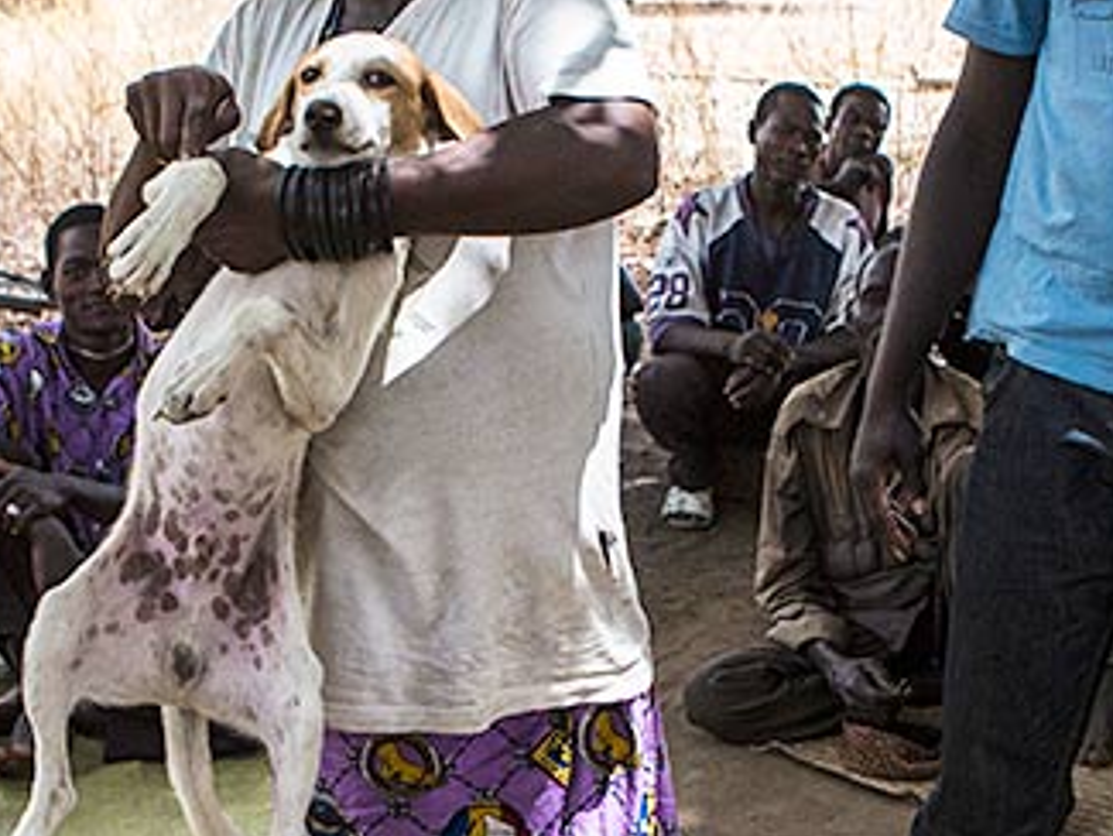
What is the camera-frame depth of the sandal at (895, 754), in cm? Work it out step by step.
Edges: (838, 746), (941, 766)
Actual size across the line of sight ~ 22.1 cm
Apparent size = sqrt((941 - 838)**2 + (766 - 746)**2) = 105 px
Focal length ~ 1890 px
Depth = focal length * actual size / apparent size = 1890 * 22.1 / 105 = 397.8 cm
